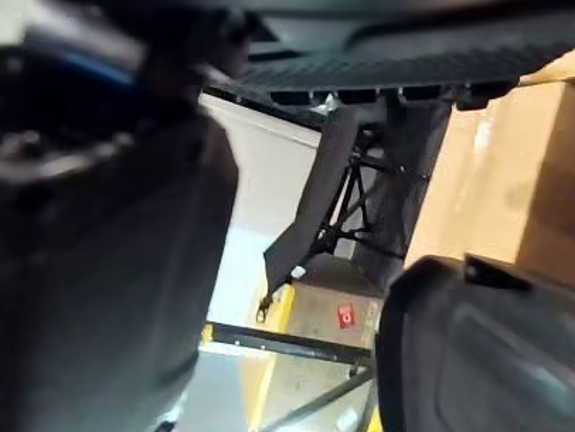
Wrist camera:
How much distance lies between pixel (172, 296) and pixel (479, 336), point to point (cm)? ~21.2 centimetres
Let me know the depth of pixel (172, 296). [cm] ~6.6 centimetres
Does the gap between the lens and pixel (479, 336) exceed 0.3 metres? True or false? false
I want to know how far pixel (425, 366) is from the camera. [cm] ~26.9 centimetres
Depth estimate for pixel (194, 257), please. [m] ~0.067 metres
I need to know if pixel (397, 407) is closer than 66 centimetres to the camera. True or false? true
